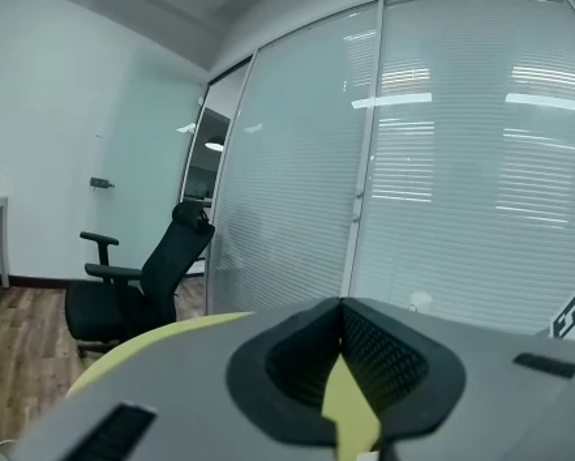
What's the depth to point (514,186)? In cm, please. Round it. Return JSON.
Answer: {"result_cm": 34}
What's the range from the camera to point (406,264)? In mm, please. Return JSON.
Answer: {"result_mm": 584}
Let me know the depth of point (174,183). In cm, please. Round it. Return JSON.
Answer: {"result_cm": 185}
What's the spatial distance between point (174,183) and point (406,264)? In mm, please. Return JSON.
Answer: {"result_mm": 2050}
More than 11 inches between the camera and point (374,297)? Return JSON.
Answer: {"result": true}
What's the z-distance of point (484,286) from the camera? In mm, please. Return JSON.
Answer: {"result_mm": 409}
